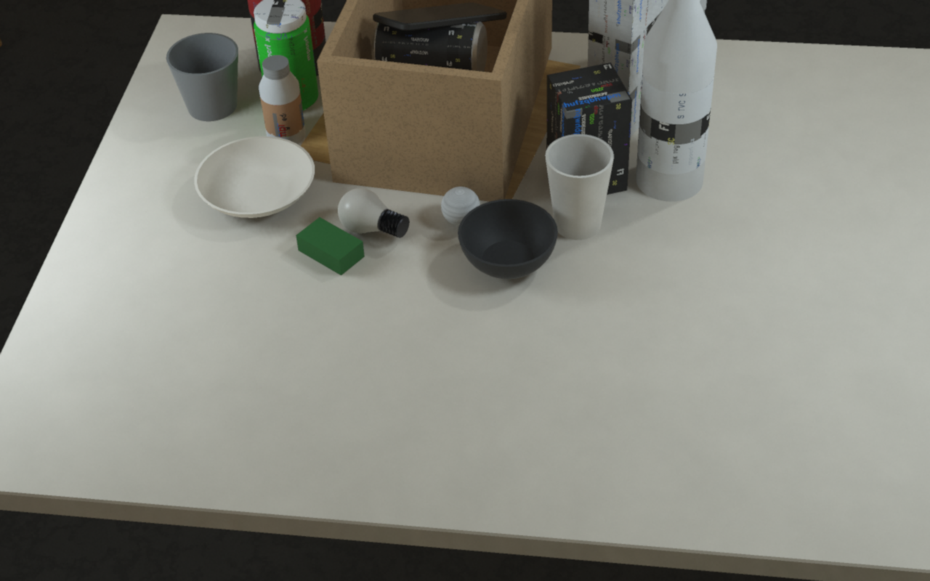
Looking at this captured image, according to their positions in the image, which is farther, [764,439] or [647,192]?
[647,192]

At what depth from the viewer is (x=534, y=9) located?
1.690 m

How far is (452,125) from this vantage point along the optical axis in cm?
159.5

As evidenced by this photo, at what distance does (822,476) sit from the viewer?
1372mm

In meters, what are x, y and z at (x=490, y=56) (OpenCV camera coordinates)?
(0.031, -0.294, 1.851)

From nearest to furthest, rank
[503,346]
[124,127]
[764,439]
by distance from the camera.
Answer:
[764,439]
[503,346]
[124,127]

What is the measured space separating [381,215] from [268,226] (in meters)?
0.137

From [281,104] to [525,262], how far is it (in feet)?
1.222

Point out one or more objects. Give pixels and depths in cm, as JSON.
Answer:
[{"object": "bottle", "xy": [281, 100], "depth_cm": 169.5}, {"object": "ball", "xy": [458, 204], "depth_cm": 160.4}]

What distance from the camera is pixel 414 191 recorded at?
5.496 ft

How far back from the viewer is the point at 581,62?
1.841 meters

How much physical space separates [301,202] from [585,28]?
1545mm

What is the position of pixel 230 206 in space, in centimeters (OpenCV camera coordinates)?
(-26.4, -9.4, 166.4)

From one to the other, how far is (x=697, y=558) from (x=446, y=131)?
548mm

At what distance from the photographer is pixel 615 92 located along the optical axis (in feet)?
5.195

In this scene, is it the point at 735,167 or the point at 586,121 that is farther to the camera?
the point at 735,167

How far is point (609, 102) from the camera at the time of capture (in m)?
1.572

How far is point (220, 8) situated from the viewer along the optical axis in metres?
3.185
